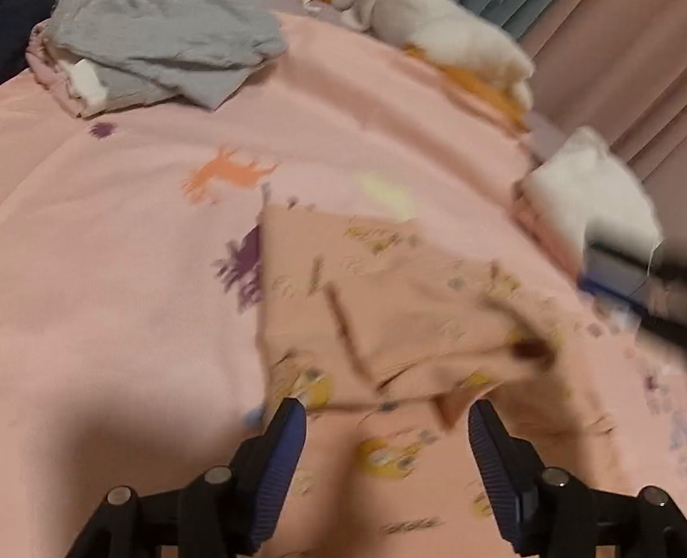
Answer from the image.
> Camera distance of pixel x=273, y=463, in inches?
3.2 in
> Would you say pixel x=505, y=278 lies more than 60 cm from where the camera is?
no
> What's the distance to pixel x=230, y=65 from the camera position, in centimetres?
31.3 cm
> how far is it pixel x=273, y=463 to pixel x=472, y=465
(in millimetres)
152 mm
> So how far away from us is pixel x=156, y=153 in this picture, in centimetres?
23.4 cm
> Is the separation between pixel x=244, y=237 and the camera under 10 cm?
no
